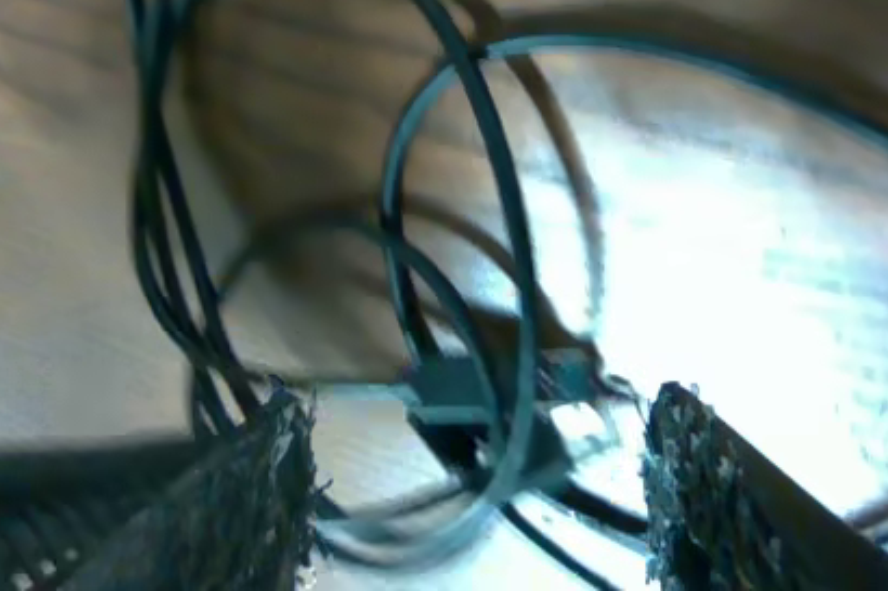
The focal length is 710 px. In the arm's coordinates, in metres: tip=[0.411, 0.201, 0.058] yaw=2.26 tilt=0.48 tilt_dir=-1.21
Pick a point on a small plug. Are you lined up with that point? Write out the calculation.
Small plug: pixel (455, 395)
Going straight down, the gripper lands at: (603, 281)
Offset right in the picture: about -0.033 m
Offset up in the picture: about -0.034 m
Picture right, in the arm's axes = (cos(yaw), sin(yaw)) = (cos(2.26), sin(2.26)) = (-0.636, 0.772)
Picture up, in the arm's axes = (-sin(yaw), cos(yaw)) = (-0.772, -0.636)
Move = offset right * picture right + offset up * picture up = -0.033 * (-0.636, 0.772) + (-0.034) * (-0.772, -0.636) = (0.047, -0.004) m
New position = tip + move = (0.411, 0.201) + (0.047, -0.004) = (0.458, 0.197) m
Length of the move = sqrt(0.047^2 + (-0.004)^2) = 0.047 m
Lined up (within 0.02 m)? 0.047 >= 0.02, so no
